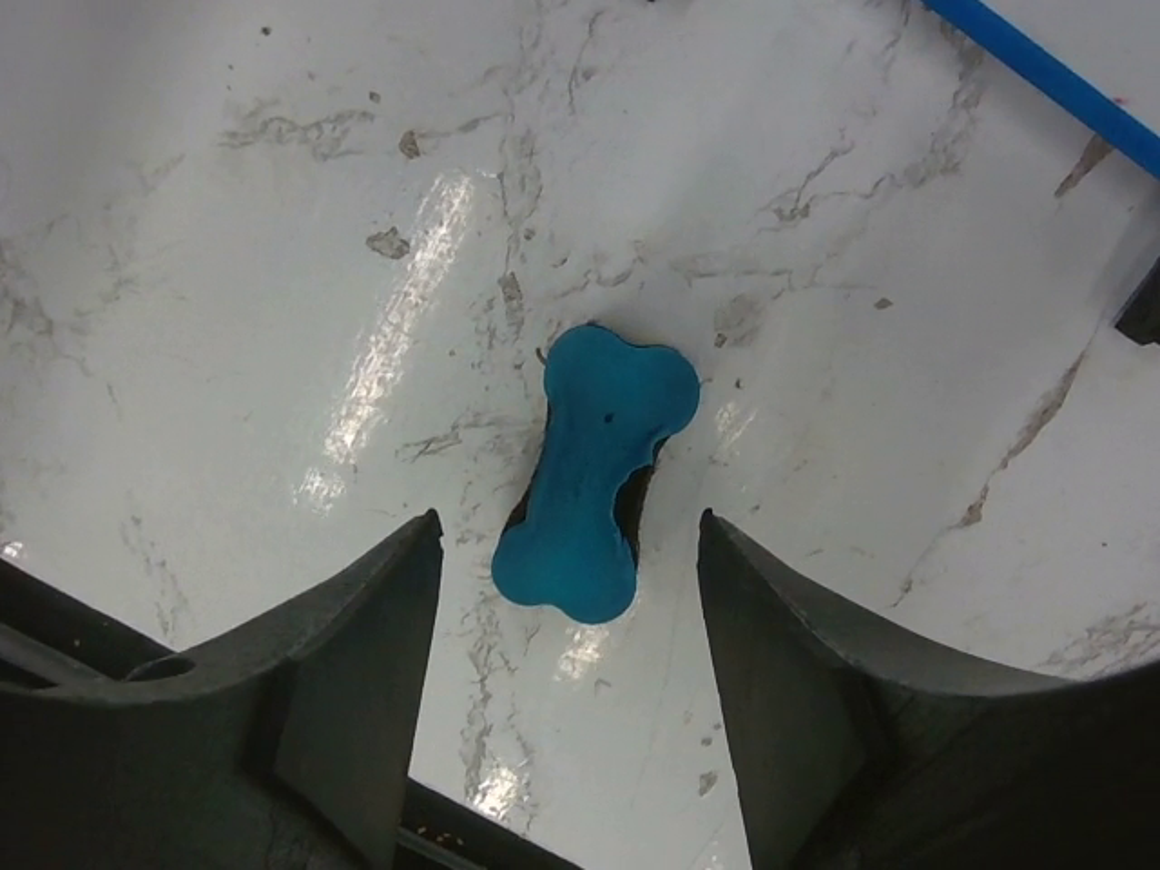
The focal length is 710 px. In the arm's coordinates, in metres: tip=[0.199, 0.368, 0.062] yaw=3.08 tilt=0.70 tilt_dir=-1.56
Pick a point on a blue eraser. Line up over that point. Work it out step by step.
Blue eraser: at (622, 397)
Going straight down, the gripper lands at: (574, 503)
Error right in the picture ~ 0.011 m
Error up in the picture ~ 0.026 m
Picture right, in the arm's axes = (cos(yaw), sin(yaw)) = (cos(3.08), sin(3.08)) = (-0.998, 0.062)
Picture up, in the arm's axes = (-sin(yaw), cos(yaw)) = (-0.062, -0.998)
Move = error right * picture right + error up * picture up = 0.011 * (-0.998, 0.062) + 0.026 * (-0.062, -0.998) = (-0.013, -0.025) m
New position = tip + move = (0.199, 0.368) + (-0.013, -0.025) = (0.186, 0.343) m
Length of the move = sqrt((-0.013)**2 + (-0.025)**2) = 0.028 m
Lined up before moving (within 0.02 m)? 0.028 >= 0.02, so no
